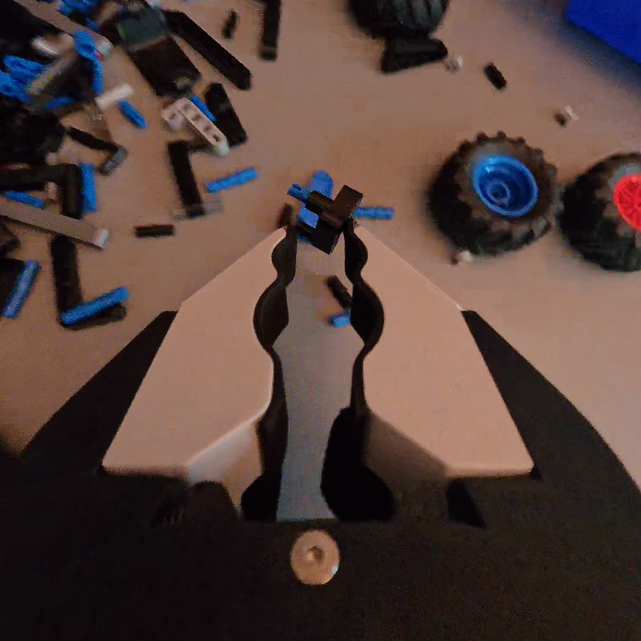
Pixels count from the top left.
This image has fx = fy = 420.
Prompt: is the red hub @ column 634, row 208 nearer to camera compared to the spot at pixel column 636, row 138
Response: yes

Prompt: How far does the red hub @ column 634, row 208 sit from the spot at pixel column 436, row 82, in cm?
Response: roughly 11.8 cm

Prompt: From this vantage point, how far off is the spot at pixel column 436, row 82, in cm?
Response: roughly 21.6 cm

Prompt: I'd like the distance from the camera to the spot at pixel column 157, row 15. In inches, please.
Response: roughly 7.3 in

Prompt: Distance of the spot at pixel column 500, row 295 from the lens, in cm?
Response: roughly 19.7 cm

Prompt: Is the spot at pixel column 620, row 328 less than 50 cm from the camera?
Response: yes

